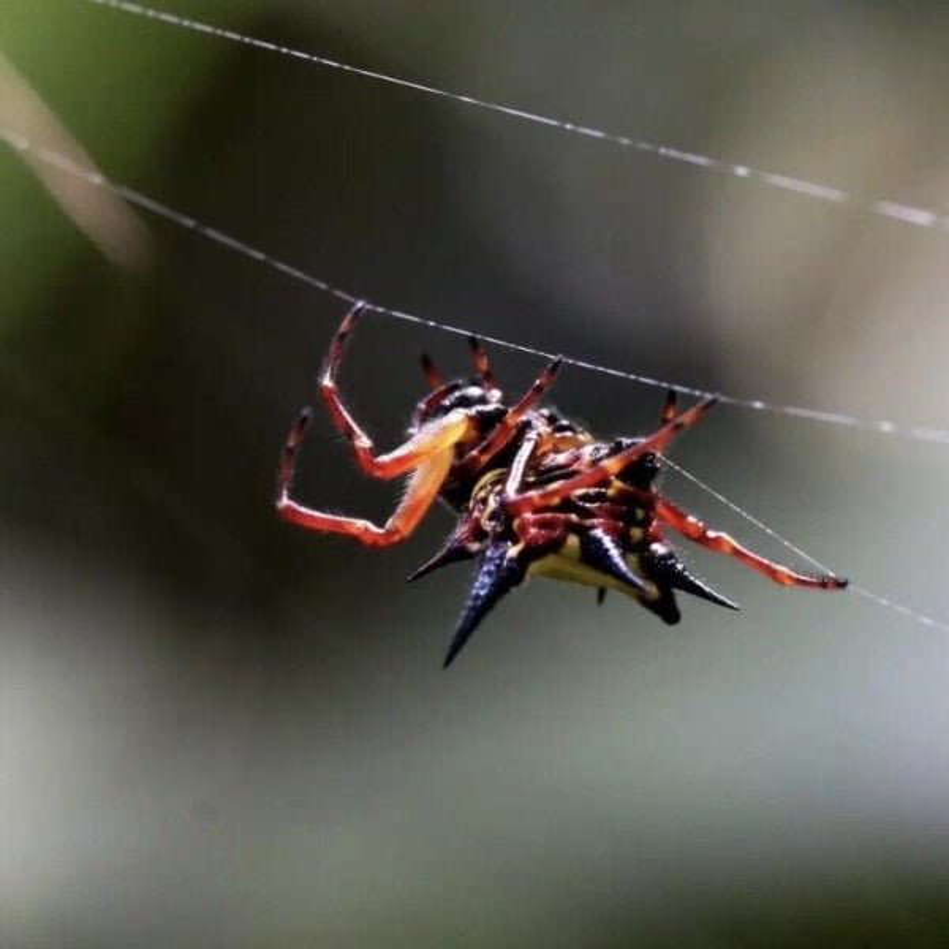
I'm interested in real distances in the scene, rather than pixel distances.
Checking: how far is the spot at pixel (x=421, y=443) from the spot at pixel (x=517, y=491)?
About 0.003 meters
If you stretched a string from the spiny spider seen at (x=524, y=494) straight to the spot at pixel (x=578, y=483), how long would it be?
About 0.002 meters
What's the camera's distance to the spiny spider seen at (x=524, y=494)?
About 0.053 meters
